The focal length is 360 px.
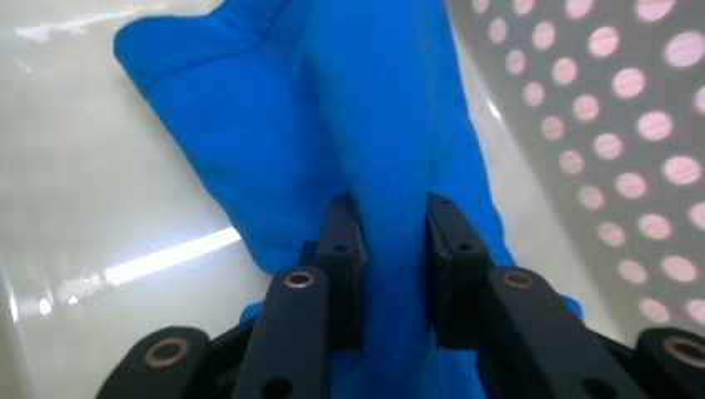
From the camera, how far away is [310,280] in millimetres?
71

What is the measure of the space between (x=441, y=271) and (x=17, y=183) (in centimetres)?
13.6

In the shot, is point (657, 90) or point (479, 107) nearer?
point (657, 90)

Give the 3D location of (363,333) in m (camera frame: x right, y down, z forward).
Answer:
(0.002, 0.031, 0.084)

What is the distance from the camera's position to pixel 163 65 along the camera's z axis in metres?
0.10

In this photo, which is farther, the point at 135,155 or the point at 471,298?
the point at 135,155

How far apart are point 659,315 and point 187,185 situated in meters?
0.17

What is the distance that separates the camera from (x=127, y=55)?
100mm

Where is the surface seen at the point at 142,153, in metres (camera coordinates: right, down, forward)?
(-0.074, -0.016, 0.127)

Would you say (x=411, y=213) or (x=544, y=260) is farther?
(x=544, y=260)

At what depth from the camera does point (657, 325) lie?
128 mm

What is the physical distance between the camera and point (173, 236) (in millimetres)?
122

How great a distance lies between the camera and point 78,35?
13.2cm

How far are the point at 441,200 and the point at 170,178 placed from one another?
0.09 meters

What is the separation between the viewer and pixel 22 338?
10.8 cm

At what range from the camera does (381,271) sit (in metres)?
0.09

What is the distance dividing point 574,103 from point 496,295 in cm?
9.5

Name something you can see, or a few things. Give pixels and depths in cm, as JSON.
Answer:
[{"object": "blue cloth", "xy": [391, 167], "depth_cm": 9.1}]
